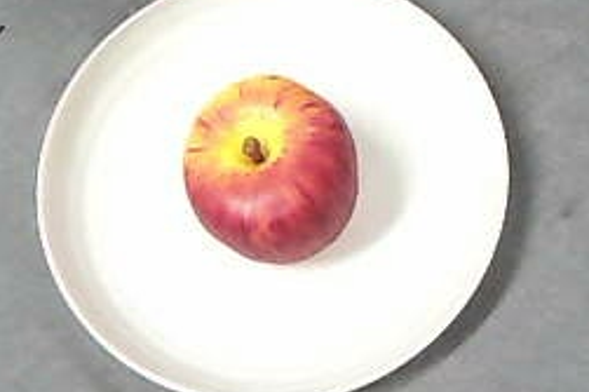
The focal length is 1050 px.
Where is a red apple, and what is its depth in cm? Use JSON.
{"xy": [271, 170], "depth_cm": 40.6}
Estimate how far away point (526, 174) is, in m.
0.464
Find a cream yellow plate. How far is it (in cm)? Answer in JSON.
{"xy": [139, 252], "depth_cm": 46.2}
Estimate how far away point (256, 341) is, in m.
0.447
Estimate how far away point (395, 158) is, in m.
0.464
